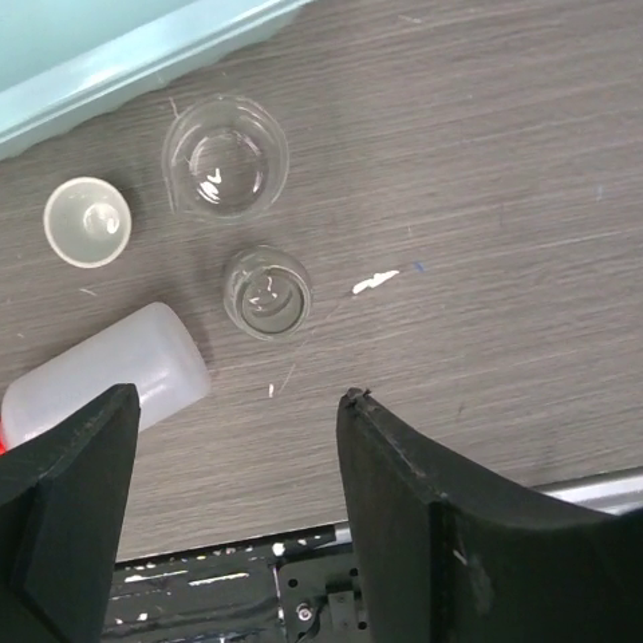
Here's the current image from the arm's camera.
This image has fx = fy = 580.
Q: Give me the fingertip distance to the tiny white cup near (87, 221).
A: 19.8 centimeters
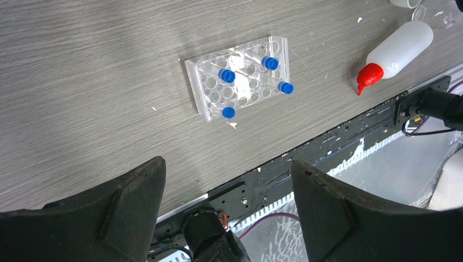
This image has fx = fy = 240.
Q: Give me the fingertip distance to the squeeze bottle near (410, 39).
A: 43.9 centimeters
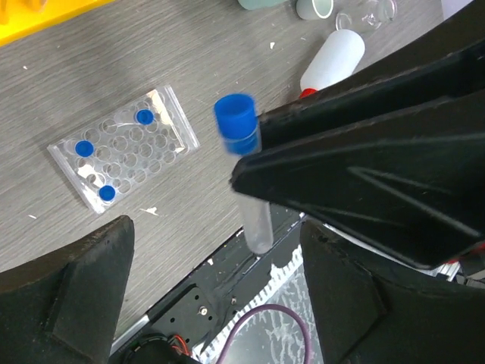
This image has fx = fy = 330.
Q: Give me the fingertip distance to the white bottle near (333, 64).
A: 39.8 centimeters
